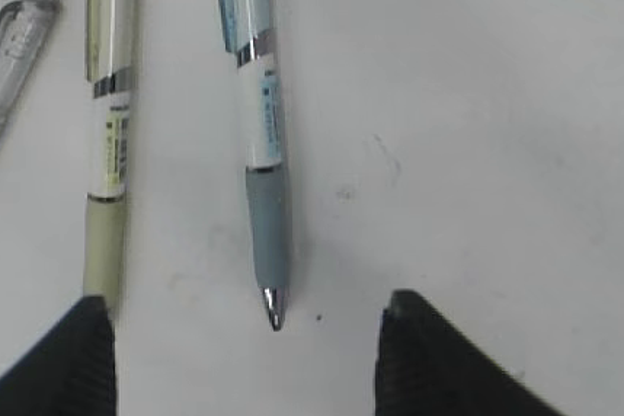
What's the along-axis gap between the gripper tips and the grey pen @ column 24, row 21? 12.0 centimeters
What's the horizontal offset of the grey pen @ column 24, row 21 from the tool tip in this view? Left 6.4 centimeters
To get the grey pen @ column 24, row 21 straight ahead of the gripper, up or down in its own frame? Up
